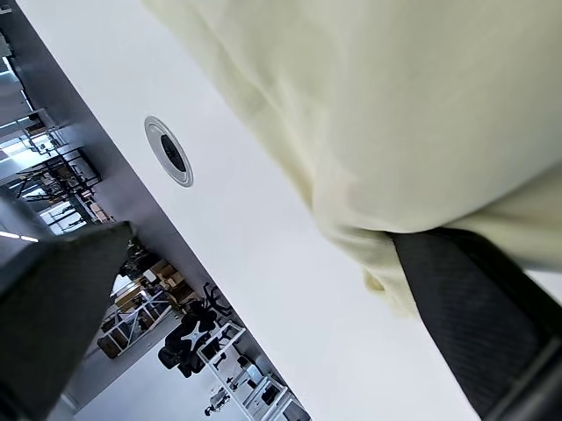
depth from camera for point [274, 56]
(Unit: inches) About 3.5 in
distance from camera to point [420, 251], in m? About 0.069 m
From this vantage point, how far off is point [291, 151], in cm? About 11.1 cm
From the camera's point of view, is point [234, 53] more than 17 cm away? No
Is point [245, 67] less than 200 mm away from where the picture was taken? Yes
